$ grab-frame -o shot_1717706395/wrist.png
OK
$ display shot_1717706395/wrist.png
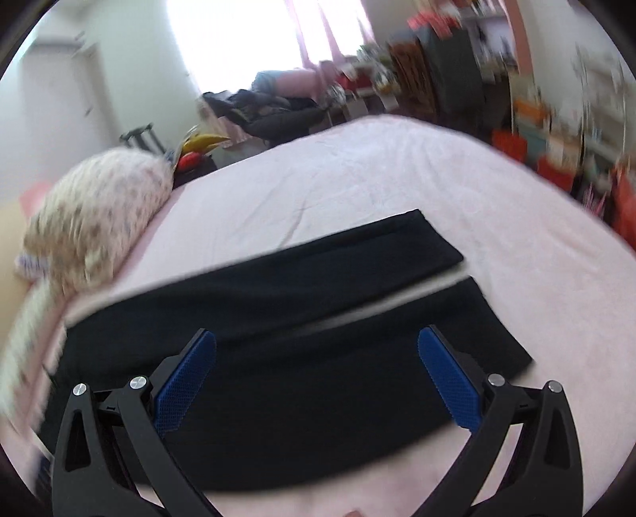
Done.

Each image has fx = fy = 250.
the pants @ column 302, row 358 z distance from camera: 26 cm
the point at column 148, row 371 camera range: 27 cm
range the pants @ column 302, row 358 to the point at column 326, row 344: 3 cm
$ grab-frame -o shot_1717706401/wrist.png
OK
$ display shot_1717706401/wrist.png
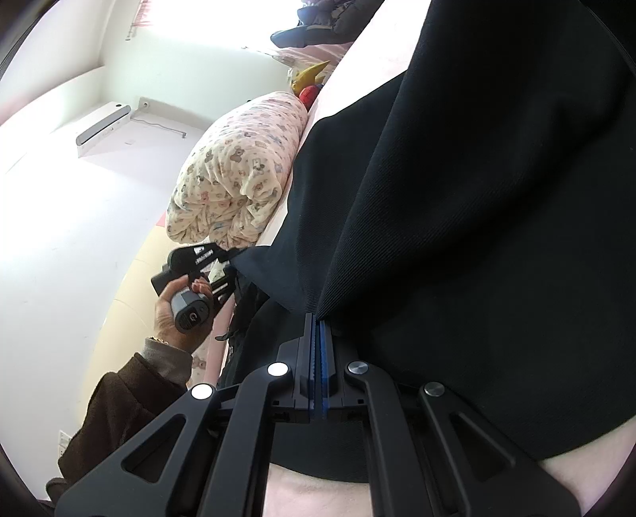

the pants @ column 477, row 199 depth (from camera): 8 cm
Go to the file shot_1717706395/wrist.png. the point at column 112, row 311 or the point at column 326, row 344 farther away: The point at column 112, row 311
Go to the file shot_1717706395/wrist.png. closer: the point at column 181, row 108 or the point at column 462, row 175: The point at column 462, row 175
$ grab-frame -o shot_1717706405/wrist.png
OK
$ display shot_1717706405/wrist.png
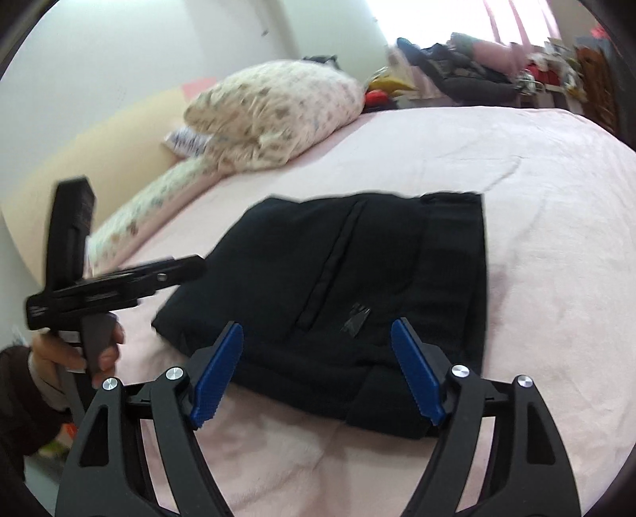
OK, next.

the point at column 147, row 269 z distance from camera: 14 cm
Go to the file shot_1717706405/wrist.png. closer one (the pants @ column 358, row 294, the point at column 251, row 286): The pants @ column 358, row 294
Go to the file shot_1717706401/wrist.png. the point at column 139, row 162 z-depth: 153 cm
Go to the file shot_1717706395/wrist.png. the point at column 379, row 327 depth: 26 cm
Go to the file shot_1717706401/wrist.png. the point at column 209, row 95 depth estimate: 189 cm
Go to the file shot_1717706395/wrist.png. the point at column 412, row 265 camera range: 31 cm
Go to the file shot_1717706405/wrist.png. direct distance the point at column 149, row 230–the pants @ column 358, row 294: 71 cm
